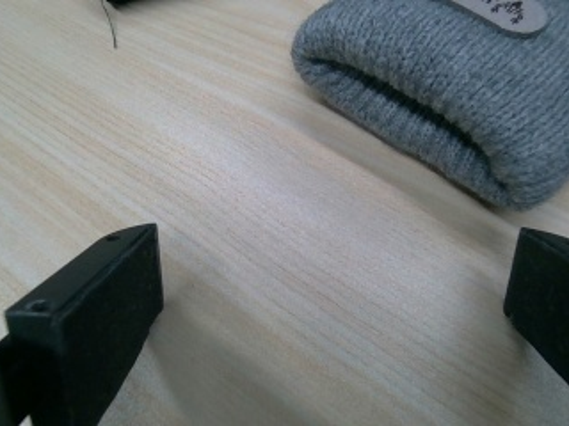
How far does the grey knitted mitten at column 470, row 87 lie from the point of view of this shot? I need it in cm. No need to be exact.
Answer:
Approximately 9 cm.
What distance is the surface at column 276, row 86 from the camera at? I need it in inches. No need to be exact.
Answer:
Approximately 5 in.
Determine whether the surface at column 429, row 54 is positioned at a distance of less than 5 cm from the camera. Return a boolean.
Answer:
False
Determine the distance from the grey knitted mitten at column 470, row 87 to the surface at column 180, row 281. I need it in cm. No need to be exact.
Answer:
Approximately 9 cm.
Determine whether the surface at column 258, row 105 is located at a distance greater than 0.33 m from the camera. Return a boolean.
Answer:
False
